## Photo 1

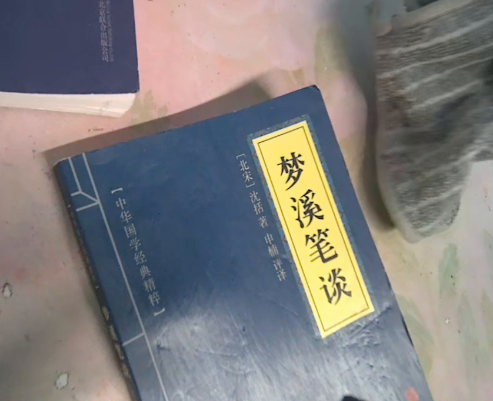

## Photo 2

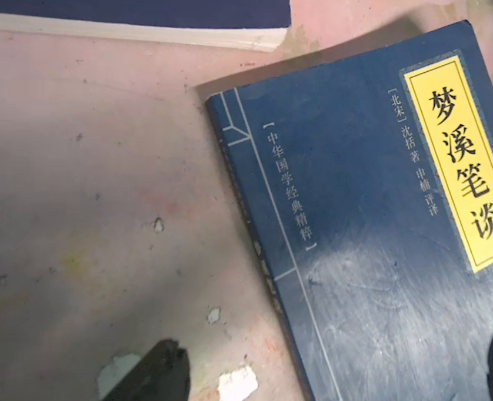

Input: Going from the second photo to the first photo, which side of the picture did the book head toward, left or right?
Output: left
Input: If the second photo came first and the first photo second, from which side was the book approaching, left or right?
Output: right
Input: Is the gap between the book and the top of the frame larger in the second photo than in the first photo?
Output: no
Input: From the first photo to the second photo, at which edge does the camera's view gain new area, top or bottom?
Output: bottom
